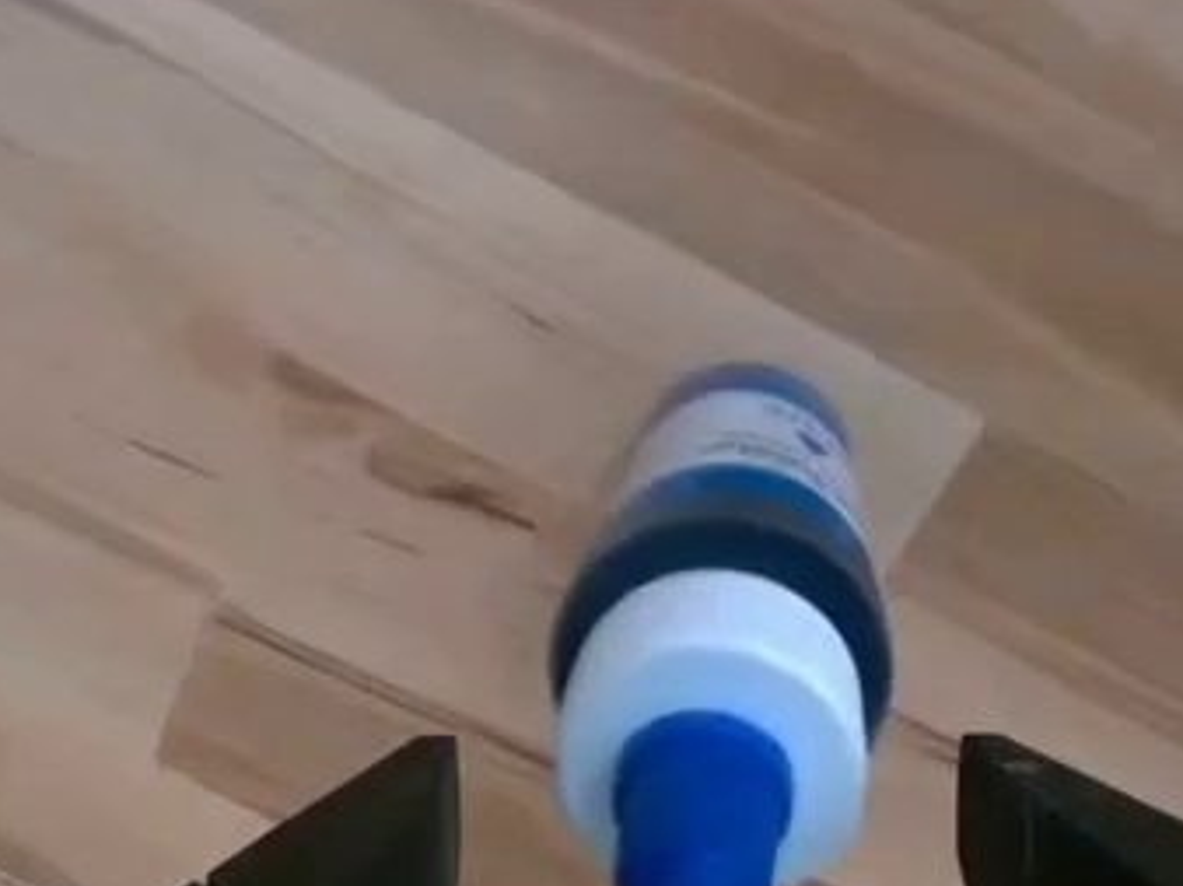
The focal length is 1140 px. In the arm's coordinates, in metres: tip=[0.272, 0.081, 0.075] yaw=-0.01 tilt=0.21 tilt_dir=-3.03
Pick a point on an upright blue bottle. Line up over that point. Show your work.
Upright blue bottle: at (722, 667)
Going straight down, the gripper lands at: (726, 774)
Offset right in the image ≈ 0.001 m
Offset up in the image ≈ 0.017 m
Image right, in the arm's axes = (cos(yaw), sin(yaw)) = (cos(-0.01), sin(-0.01)) = (1.000, -0.010)
Image up, in the arm's axes = (-sin(yaw), cos(yaw)) = (0.010, 1.000)
Move = offset right × image right + offset up × image up = 0.001 × (1.000, -0.010) + 0.017 × (0.010, 1.000) = (0.001, 0.017) m
Goal = tip + move = (0.272, 0.081) + (0.001, 0.017) = (0.273, 0.098) m
Length of the move = √(0.001² + 0.017²) = 0.017 m
Lined up already (within 0.02 m)? 0.017 < 0.02, so yes
